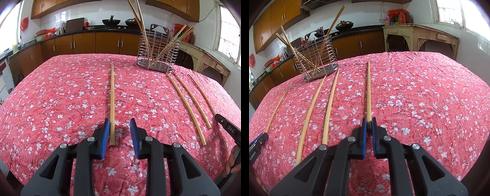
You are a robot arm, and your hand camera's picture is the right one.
Q: Give the depth of the cream side table at column 422, row 37 relative to the camera. Give it in cm.
A: ~56.2 centimetres
Q: Judging by depth only, is the spot at pixel column 355, row 97 nearer to the viewer than the spot at pixel column 336, row 120?
A: No
Q: Could you work out the distance between the cream side table at column 422, row 37 and the spot at pixel column 354, row 21? Give it in cm.
A: ~147.8 centimetres
Q: From the camera, how far is the spot at pixel column 354, row 21? Give it in cm.
A: ~135.2 centimetres
Q: Judging from the image, how far is the spot at pixel column 336, row 120 from the spot at pixel column 301, row 118? Give it in cm.
A: ~8.9 centimetres
Q: Tell me the distance from the camera to the spot at pixel column 413, row 46. Give it in cm.
A: ~61.2 centimetres
Q: How much distance separates the camera from the spot at pixel column 418, row 134? Give it in cm.
A: ~10.7 centimetres
